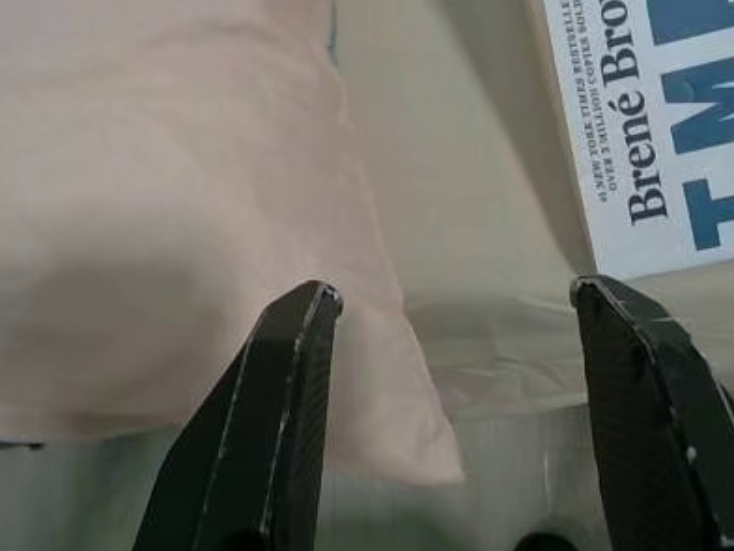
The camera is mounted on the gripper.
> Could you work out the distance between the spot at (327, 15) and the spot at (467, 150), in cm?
roughly 7.7 cm
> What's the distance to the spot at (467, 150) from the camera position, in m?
roughly 0.303 m
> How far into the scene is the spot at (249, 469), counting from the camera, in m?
roughly 0.075 m
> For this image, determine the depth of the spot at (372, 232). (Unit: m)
roughly 0.275 m
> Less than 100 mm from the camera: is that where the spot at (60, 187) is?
no
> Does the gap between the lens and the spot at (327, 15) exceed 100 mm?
yes
